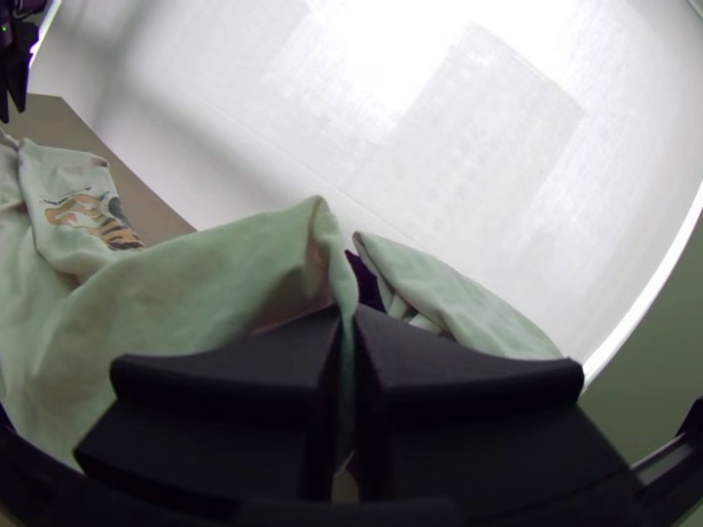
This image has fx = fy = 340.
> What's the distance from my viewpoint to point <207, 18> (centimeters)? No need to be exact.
About 52 centimeters.
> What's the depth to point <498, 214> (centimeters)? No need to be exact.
58 centimeters.
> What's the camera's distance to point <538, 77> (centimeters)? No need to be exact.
The camera is 48 centimeters from point <538, 77>.
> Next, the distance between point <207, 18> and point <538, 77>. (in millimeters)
Somewhere around 688 millimeters.
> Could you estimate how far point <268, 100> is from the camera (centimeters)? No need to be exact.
Maybe 56 centimeters.
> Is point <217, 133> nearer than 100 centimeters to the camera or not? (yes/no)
yes
